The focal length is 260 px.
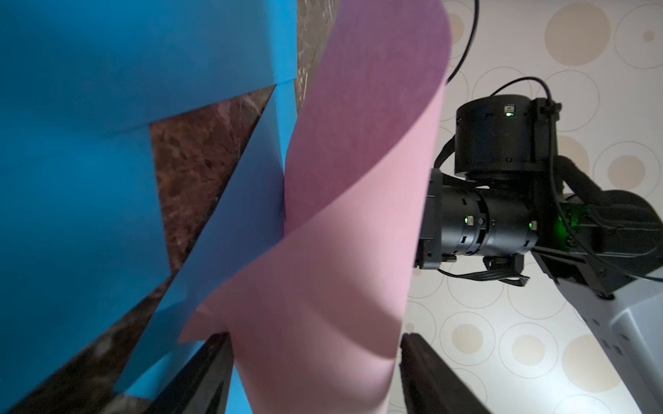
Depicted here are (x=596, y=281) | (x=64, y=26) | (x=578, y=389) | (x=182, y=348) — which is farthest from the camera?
(x=578, y=389)

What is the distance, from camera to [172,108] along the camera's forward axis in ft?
0.227

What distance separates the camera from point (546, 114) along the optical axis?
18.5 centimetres

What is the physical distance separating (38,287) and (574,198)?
0.920 feet

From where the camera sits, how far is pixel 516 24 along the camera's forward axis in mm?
498

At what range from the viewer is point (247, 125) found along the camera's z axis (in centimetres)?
12.0

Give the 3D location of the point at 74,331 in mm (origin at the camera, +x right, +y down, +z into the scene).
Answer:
(-53, 24, 50)

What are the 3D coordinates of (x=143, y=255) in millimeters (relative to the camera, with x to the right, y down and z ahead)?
(-50, 12, 65)

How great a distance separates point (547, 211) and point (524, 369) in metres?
0.502

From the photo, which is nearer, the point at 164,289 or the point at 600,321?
the point at 164,289

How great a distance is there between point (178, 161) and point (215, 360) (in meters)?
0.059

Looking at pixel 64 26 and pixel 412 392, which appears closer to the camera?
pixel 64 26

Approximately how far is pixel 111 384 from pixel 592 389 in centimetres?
77.9

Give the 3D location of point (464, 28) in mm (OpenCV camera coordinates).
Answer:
(254, -324, 504)

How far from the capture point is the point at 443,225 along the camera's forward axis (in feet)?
0.610

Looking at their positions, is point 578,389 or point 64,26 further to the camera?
point 578,389

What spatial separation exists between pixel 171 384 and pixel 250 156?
8.9cm

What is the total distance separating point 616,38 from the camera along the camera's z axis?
0.489 m

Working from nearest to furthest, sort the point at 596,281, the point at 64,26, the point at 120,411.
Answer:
the point at 64,26
the point at 120,411
the point at 596,281

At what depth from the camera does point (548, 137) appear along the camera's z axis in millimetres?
189

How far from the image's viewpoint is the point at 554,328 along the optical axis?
0.529m

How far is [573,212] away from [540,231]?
2.3 cm

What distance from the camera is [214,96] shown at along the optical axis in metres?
0.088
